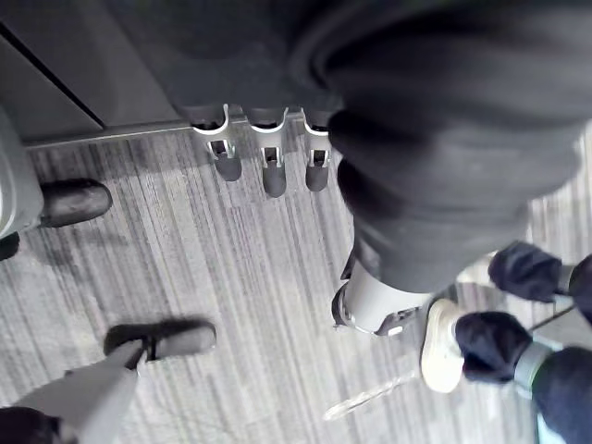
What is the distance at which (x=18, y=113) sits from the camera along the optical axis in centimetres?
23.8

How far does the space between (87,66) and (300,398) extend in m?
0.714

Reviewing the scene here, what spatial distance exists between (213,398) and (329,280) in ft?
1.191

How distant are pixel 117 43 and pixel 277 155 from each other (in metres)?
0.124

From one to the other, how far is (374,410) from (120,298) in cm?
65.9

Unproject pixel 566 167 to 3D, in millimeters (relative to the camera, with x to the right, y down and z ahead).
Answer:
(49, -12, 52)

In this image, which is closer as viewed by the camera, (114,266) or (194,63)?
(194,63)

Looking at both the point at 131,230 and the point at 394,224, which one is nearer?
the point at 394,224

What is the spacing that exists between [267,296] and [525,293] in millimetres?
533

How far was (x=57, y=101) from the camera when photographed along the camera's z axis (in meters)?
0.234

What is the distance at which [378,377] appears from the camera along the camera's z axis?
2.366 feet

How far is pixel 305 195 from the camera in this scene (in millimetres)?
626

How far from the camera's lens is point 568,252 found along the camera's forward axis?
37.50 inches

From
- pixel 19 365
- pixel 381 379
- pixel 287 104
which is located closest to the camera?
pixel 287 104

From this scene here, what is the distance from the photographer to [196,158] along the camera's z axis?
22.02 inches

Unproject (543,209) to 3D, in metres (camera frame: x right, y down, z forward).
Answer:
(0.737, -0.068, 0.867)

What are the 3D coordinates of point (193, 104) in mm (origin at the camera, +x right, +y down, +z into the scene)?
(-35, -39, 86)

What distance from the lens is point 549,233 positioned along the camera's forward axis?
2.947ft

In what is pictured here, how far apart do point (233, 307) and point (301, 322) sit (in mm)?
161

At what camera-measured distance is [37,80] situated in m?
0.189

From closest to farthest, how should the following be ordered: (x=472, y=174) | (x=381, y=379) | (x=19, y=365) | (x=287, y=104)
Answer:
(x=472, y=174), (x=287, y=104), (x=19, y=365), (x=381, y=379)

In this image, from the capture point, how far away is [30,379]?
0.486m
